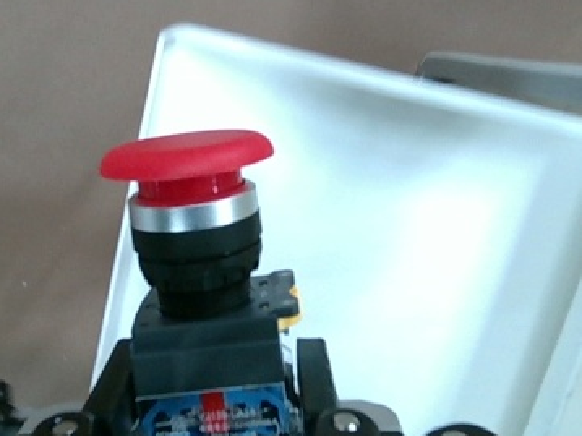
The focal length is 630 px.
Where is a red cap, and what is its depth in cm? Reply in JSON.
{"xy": [180, 170], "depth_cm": 13.7}
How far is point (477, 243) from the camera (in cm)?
23.2
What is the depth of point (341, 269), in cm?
24.3
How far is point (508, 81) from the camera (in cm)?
26.1
